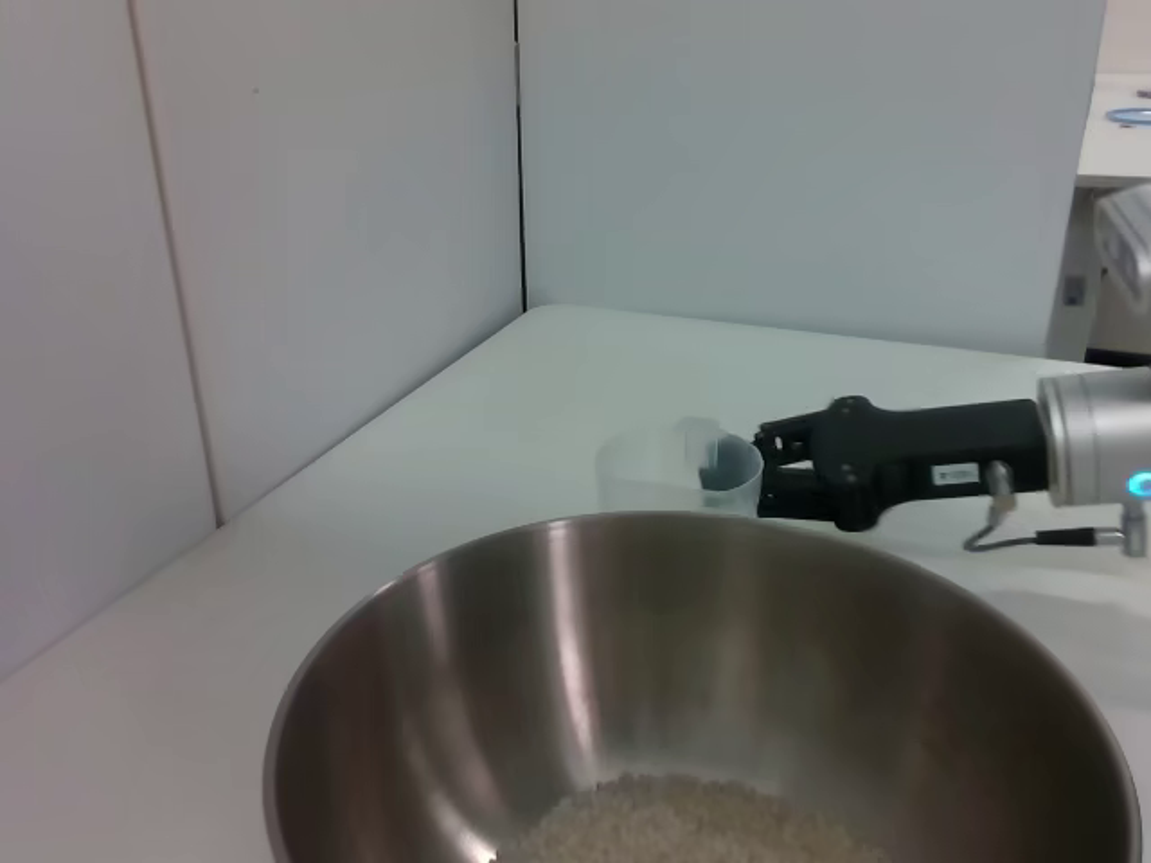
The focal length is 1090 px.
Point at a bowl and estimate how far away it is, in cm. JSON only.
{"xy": [558, 657], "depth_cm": 38.8}
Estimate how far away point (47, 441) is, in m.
0.46
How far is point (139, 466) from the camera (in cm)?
50.6
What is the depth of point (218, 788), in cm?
39.6
